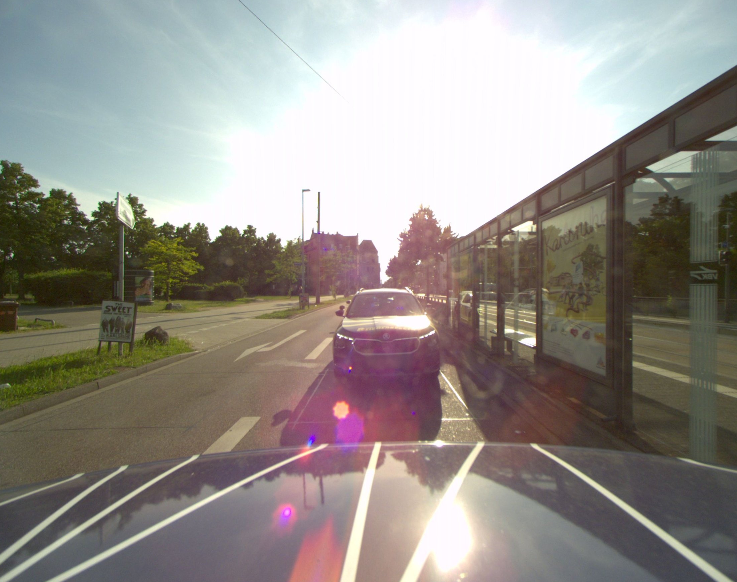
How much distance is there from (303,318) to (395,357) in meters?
13.7

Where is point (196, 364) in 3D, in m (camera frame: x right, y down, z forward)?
(-3.97, 1.72, 7.22)

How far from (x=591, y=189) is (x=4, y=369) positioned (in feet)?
33.4

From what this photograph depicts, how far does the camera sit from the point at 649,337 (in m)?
10.2

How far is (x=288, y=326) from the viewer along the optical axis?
45.7 feet

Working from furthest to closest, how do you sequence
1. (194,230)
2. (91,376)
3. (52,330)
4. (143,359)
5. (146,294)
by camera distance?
1. (194,230)
2. (146,294)
3. (52,330)
4. (143,359)
5. (91,376)

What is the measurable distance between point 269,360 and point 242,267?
1942 inches

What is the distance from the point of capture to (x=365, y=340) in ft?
15.1

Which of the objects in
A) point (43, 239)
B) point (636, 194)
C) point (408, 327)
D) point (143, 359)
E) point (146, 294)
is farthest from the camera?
point (43, 239)

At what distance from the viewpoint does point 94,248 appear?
126 feet

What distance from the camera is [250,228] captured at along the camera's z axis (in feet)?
190

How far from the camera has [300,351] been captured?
27.7 feet

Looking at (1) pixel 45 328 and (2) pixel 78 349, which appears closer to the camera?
(2) pixel 78 349

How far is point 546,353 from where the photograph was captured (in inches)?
146

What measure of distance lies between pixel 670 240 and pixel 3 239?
71350 mm

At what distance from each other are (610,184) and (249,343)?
9684 mm

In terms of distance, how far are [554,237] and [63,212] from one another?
160ft

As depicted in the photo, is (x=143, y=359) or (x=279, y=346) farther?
(x=279, y=346)

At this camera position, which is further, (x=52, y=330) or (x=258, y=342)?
(x=52, y=330)

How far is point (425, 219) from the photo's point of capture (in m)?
17.4

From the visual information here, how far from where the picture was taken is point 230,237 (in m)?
51.7

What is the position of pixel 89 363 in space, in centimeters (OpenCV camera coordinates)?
(-589, 153, 667)

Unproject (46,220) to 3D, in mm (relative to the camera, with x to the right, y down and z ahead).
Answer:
(-32648, -7212, 32188)
